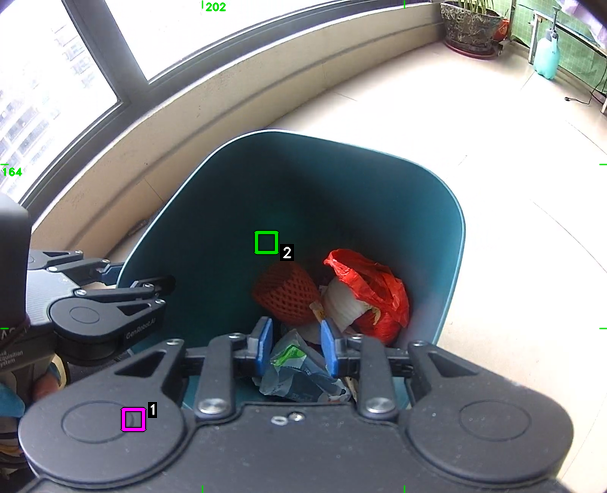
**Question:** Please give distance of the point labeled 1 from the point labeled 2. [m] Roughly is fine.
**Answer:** Best guess: 0.31 m.

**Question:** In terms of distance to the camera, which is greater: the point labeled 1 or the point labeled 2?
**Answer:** The point labeled 2.

